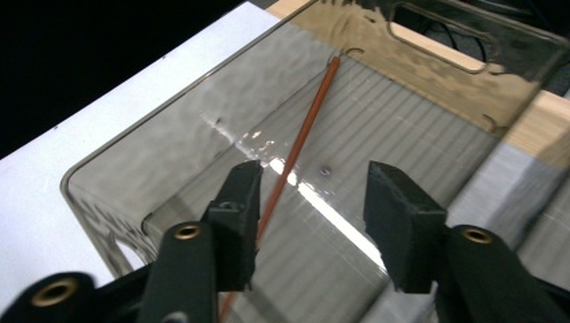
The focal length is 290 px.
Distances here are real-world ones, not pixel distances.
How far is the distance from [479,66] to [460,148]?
64 mm

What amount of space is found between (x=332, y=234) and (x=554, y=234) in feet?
0.46

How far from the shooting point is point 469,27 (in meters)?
0.20

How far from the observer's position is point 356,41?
11.02 inches

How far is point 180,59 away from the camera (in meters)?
0.31

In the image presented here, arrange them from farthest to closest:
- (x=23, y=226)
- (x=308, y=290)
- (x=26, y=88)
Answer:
1. (x=26, y=88)
2. (x=23, y=226)
3. (x=308, y=290)

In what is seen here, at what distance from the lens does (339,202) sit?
0.697 ft

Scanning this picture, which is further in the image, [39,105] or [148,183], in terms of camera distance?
[39,105]

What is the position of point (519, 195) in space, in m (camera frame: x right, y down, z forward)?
(0.153, 0.022, 0.189)

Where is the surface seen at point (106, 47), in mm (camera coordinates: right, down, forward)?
(-198, -127, 323)

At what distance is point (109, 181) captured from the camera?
0.18 metres

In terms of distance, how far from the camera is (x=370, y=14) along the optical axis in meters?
0.25

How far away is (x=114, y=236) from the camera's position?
158 mm

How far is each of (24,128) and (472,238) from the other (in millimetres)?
384

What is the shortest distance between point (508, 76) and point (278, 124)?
172 millimetres

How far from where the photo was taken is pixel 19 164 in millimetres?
262

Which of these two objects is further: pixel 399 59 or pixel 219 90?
pixel 399 59
